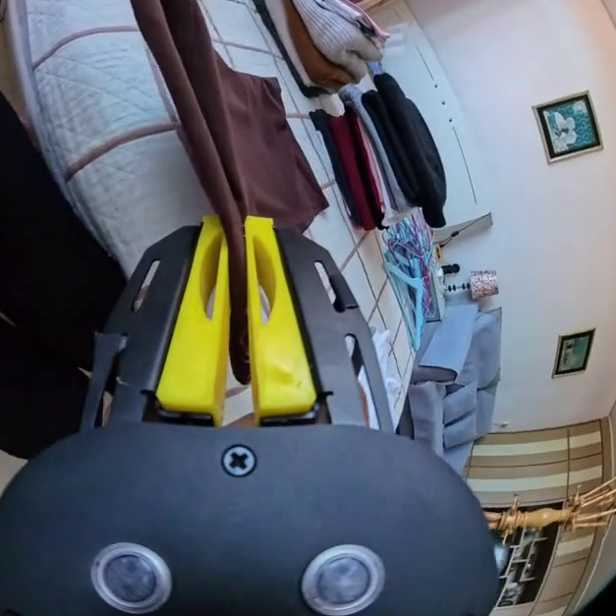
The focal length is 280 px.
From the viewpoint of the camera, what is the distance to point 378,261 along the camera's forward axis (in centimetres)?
111.2

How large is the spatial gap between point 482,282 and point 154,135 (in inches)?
127.01

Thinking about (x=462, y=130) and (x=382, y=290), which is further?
(x=462, y=130)

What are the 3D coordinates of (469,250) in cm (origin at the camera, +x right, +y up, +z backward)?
(178.8, 54.7, -280.5)

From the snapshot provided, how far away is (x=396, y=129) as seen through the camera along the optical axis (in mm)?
688

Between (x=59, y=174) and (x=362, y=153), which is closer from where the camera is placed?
(x=59, y=174)

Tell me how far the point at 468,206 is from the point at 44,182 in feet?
10.115

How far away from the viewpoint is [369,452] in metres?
0.057

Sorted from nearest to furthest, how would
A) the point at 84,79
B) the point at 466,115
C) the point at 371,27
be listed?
the point at 84,79 → the point at 371,27 → the point at 466,115

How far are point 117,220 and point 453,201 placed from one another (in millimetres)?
2913

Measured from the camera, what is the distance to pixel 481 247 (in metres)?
2.731

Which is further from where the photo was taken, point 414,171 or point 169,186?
point 414,171

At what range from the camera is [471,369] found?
309.0 cm

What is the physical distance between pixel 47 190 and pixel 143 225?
16.6 cm

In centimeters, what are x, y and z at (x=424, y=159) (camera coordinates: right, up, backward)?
(35.6, 39.9, -70.2)

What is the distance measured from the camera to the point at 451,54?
1.685 meters

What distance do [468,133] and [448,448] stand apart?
3657 millimetres

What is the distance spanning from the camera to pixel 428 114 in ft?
6.912

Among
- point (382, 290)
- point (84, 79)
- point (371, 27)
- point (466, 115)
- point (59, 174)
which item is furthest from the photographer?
point (466, 115)

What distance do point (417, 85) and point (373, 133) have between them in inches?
83.93

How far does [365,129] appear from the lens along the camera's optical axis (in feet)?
2.365

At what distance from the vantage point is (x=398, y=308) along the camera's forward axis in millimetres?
1264

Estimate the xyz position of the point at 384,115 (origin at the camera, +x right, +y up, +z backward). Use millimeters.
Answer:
(252, 534, -677)
